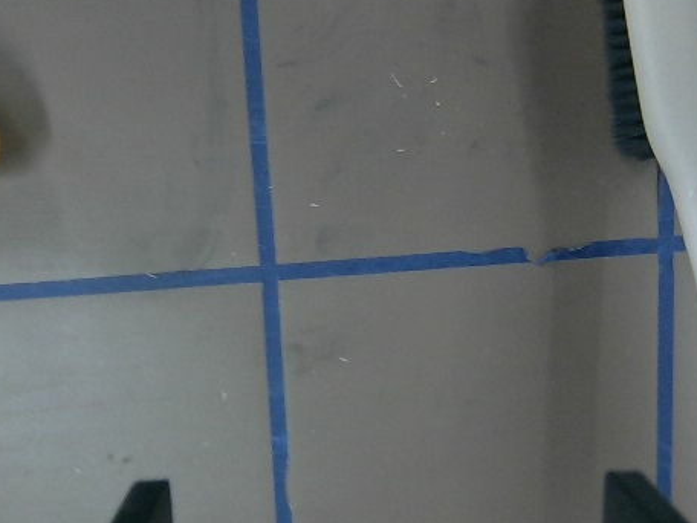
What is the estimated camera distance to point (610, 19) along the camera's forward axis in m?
0.405

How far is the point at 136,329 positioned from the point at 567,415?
0.877 ft

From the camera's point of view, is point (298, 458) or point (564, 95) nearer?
point (564, 95)

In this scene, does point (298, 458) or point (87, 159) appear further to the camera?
point (298, 458)

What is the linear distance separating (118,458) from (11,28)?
0.258m

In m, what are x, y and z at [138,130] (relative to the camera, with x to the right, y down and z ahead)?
(-0.120, -0.075, 0.400)

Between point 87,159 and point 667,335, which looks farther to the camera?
point 667,335

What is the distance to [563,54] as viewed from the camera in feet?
1.339

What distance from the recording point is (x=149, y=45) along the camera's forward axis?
0.393 metres

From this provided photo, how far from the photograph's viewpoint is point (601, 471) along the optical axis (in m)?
0.452

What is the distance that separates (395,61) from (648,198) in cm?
17.1

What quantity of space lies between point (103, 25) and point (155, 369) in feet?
0.659

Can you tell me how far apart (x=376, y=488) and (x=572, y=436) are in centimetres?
12.5

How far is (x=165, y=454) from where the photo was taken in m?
0.433

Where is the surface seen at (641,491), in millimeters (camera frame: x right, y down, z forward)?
(55, 43, 136)

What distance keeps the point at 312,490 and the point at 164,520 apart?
1.036ft

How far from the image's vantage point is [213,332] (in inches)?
16.62

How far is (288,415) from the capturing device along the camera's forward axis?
43.3 cm

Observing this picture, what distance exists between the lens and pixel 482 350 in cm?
43.5

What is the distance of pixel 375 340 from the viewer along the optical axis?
429 millimetres

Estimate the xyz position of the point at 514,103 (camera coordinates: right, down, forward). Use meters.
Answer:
(0.096, -0.092, 0.411)
